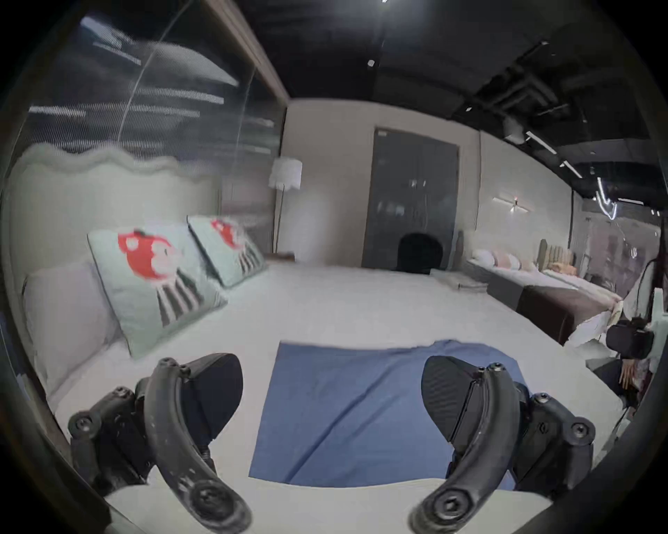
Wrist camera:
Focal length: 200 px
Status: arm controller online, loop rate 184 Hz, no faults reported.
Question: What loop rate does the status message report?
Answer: The reported loop rate is 184 Hz.

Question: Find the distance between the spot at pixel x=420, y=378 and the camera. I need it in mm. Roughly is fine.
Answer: approximately 390 mm

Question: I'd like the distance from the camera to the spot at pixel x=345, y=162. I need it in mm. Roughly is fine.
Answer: approximately 2626 mm

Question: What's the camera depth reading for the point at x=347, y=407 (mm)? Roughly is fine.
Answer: approximately 315 mm

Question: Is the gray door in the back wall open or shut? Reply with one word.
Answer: Shut

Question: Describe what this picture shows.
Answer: A two-fingered black gripper is held over a white bed with a blue cloth and some pillows on it, in a room with more beds in the background.

